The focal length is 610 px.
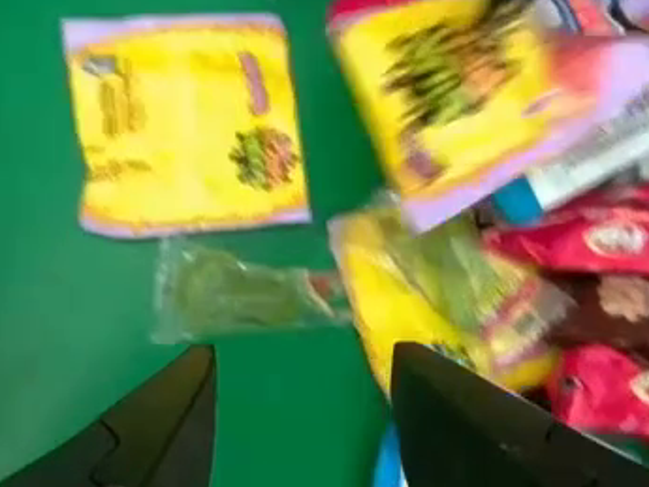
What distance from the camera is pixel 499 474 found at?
2.73 inches

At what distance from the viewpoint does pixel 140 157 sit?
20.1 cm

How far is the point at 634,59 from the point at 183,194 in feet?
0.449

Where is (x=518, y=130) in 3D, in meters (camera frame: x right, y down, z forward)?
(0.052, -0.031, 0.180)

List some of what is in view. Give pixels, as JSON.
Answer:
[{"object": "small clear-wrapped greenish sweet", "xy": [239, 290]}]

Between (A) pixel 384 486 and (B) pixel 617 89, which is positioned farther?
(A) pixel 384 486

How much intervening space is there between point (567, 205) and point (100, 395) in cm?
17.0

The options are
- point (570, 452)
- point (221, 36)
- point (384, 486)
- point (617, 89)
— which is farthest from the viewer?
point (221, 36)

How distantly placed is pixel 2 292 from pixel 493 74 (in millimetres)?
169

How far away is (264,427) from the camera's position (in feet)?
0.678

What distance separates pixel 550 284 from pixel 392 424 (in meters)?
0.072

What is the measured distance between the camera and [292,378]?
21.2cm

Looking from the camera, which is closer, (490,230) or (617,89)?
(617,89)

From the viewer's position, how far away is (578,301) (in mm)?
219

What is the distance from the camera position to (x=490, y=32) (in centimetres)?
18.4

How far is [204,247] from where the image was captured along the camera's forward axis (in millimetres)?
211

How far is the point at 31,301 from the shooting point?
195mm

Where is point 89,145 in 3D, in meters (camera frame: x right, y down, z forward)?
(-0.081, -0.034, 0.201)
